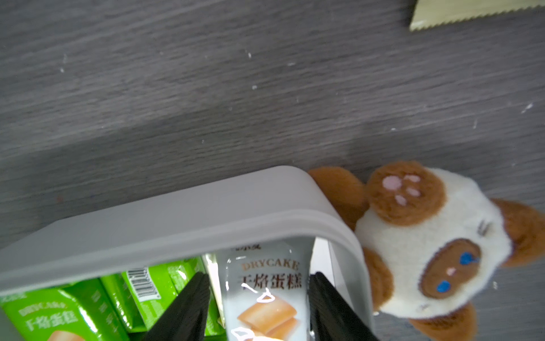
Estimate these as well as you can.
Would the gripper have to move left or right to meet the cookies near 53,318? left
To line the tool tip up with the cookies near 53,318, do you move up or down in the image? down
